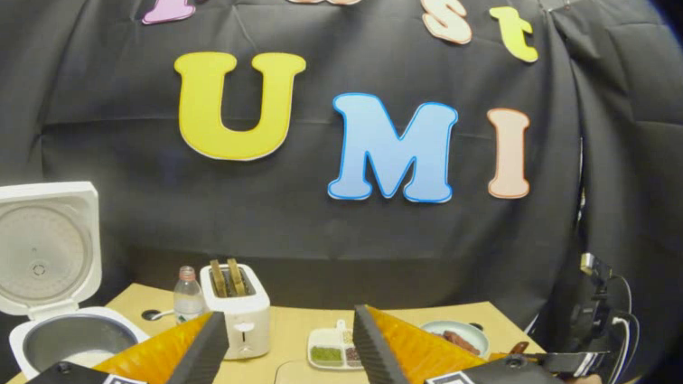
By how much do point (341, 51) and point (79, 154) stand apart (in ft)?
2.907

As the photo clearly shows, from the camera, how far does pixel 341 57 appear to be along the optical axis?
73.8 centimetres

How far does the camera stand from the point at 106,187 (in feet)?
2.144

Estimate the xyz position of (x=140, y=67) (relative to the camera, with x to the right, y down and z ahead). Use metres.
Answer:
(-0.581, -0.434, 0.630)

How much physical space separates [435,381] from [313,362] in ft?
2.068

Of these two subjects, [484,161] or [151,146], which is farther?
[484,161]

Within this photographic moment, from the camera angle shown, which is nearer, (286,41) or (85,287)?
(85,287)

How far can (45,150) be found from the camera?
1.858ft

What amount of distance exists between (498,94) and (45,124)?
153.1 centimetres

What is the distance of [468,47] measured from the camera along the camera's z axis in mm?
772

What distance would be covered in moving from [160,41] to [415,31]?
78.8 cm

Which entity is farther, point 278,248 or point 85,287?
point 278,248

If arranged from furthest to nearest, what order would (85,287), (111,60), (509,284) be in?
(509,284) → (111,60) → (85,287)

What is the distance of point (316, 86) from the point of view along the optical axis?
74.2 centimetres

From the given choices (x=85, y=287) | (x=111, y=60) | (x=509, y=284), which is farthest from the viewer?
(x=509, y=284)

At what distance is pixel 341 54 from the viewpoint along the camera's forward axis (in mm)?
737

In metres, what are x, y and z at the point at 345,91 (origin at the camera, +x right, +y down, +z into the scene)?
(0.020, -0.313, 0.754)

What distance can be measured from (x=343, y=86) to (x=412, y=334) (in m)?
0.755

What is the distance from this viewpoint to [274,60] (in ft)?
2.298

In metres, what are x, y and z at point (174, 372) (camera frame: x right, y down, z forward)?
(-0.056, 0.077, 0.072)

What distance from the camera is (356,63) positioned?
746 millimetres

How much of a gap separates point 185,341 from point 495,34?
1.165 meters

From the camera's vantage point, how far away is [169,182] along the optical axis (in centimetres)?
70.0
